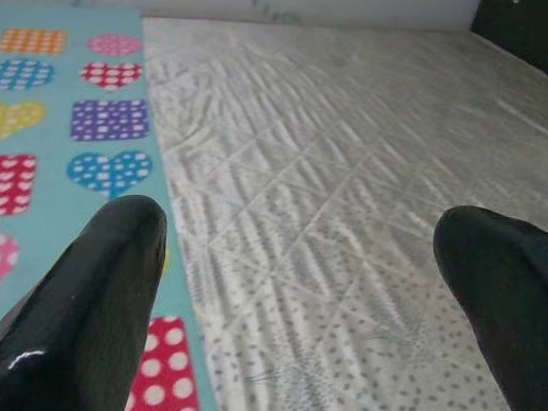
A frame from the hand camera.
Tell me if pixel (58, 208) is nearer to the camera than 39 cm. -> No.
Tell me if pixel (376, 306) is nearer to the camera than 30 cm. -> No.
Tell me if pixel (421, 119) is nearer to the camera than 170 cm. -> Yes.
